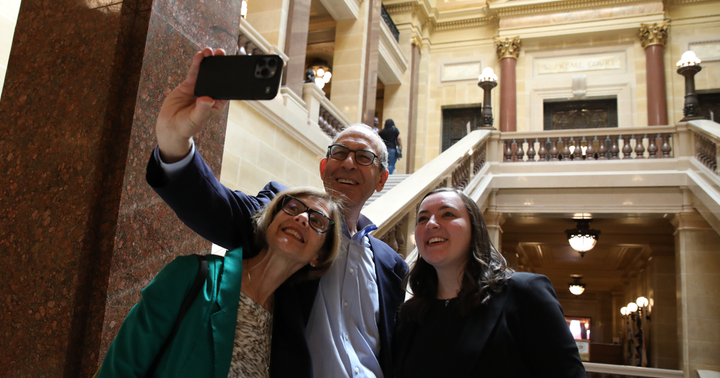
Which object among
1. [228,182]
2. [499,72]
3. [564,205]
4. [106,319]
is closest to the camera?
[106,319]

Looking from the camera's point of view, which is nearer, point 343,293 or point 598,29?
point 343,293

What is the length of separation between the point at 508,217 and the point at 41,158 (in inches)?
395

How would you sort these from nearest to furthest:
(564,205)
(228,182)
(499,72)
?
1. (228,182)
2. (564,205)
3. (499,72)

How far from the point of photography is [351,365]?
1764mm

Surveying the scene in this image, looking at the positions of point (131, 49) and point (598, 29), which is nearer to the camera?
point (131, 49)

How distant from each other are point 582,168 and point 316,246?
9.34 m

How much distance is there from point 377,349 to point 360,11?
42.1 feet

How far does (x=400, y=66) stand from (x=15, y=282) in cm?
1532

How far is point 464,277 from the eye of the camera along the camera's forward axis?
193cm

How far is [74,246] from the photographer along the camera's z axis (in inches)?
68.6

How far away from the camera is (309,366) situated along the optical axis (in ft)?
5.19

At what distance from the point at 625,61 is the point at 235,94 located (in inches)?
650

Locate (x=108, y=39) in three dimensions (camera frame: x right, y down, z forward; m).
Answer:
(-0.88, -0.52, 1.93)

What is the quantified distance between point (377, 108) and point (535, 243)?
25.6ft

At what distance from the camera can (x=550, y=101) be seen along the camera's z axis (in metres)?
16.0

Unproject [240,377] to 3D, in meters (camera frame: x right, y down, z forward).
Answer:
(-0.33, 0.51, 1.49)

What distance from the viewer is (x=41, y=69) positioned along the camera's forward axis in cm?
199

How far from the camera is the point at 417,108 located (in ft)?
56.0

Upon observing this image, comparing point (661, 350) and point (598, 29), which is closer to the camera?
point (661, 350)

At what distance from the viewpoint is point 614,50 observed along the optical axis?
612 inches

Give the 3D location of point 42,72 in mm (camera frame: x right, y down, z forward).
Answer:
(-1143, -420, 1987)

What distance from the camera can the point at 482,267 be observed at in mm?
1928
